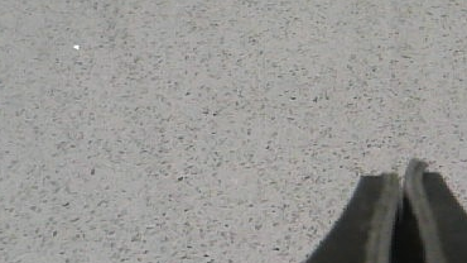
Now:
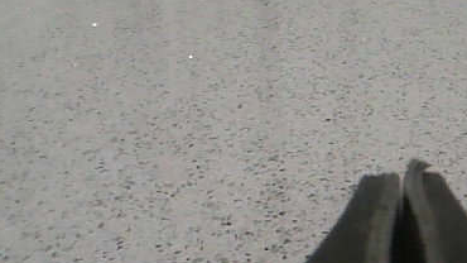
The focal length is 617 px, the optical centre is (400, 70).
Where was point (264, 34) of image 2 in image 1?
[100, 56]
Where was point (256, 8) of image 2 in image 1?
[85, 11]
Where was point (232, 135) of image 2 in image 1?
[91, 210]
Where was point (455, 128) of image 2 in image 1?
[295, 170]
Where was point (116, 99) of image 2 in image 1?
out of view
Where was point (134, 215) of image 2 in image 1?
out of view
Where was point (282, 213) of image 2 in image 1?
out of view
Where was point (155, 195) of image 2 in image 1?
out of view
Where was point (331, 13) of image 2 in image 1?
[166, 13]
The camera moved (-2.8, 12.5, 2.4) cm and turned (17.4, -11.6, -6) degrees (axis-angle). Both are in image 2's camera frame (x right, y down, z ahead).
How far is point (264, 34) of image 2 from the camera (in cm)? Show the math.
In image 1: (100, 56)
Lens distortion: small
With the camera's turn undone = (100, 56) rotated by (-17.4, 11.6, 6) degrees = (229, 218)
Shift in y = 218 − 34 = 184 px
Pixels from centre = 218 − 70 = 148 px
Depth = (focal length × move down − pixels from centre × move ahead) ÷ shift = (617 × 12.5 − 148 × 2.4) ÷ 184 = (7712.5 − 355.2) ÷ 184 = 7357.3 ÷ 184 = 40.0 cm
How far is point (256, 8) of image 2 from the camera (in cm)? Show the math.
In image 1: (85, 11)
Lens distortion: small
With the camera's turn undone = (85, 11) rotated by (-17.4, 11.6, 6) degrees = (225, 173)
Shift in y = 173 − 8 = 165 px
Pixels from centre = 173 − 70 = 103 px
Depth = (focal length × move down − pixels from centre × move ahead) ÷ shift = (617 × 12.5 − 103 × 2.4) ÷ 165 = (7712.5 − 247.2) ÷ 165 = 7465.3 ÷ 165 = 45.2 cm
